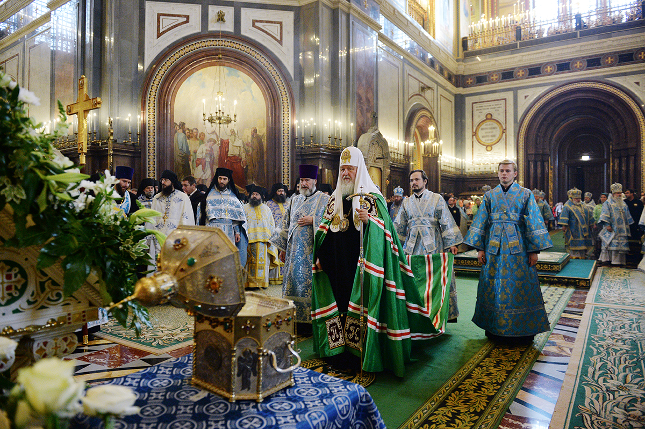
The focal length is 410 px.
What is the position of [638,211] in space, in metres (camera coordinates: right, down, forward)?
(7.98, -0.08, 10.41)

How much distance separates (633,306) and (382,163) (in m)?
7.40

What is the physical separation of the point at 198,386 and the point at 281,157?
9.82m

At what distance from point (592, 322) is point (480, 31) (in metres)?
18.0

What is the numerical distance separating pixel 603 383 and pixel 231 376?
3.37m

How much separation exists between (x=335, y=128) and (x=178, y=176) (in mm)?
4247

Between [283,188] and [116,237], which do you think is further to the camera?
[283,188]

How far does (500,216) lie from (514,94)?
16883 millimetres

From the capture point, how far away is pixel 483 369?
359 cm

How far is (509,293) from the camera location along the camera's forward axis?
4.17 metres

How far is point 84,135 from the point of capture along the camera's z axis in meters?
3.54

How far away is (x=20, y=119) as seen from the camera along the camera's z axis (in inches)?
43.1

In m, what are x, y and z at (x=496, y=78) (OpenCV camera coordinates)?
(8.06, -6.31, 19.03)

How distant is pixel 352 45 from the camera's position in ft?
37.4

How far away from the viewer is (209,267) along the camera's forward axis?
1.13m

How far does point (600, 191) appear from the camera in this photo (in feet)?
75.0

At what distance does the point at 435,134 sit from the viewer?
57.9 ft

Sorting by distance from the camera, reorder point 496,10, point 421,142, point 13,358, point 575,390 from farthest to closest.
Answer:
point 496,10 → point 421,142 → point 575,390 → point 13,358

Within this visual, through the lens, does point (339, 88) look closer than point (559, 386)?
No

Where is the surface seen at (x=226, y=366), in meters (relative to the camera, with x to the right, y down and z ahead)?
(-0.28, 0.44, 1.20)

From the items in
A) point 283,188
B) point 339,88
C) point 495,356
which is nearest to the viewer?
point 495,356

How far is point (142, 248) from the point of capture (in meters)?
1.37
